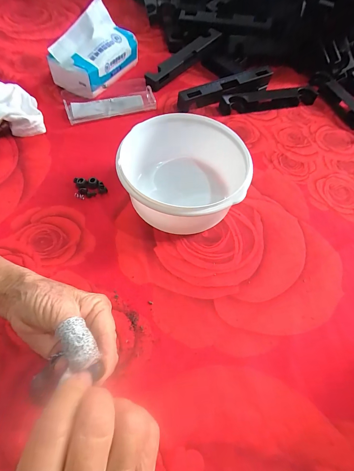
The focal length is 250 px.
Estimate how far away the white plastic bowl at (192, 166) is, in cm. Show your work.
Opposite edges: (116, 172), (252, 172)
Physical size ≈ 18.2 cm
Apparent size = 252 - 116 = 136 px
Distance = focal length × physical size / apparent size = 250 × 18.2 / 136 = 33.5 cm
